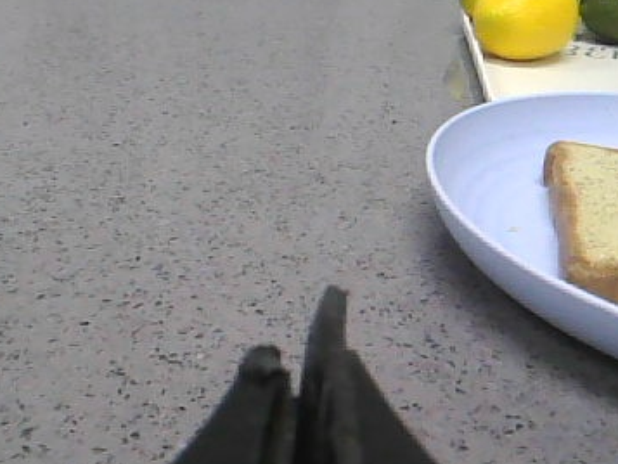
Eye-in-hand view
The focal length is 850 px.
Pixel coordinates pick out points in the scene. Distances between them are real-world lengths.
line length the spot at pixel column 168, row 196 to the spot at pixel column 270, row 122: 10.2 centimeters
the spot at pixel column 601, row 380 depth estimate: 25.5 centimeters
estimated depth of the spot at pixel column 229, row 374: 24.5 centimeters
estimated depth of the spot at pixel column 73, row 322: 26.2 centimeters
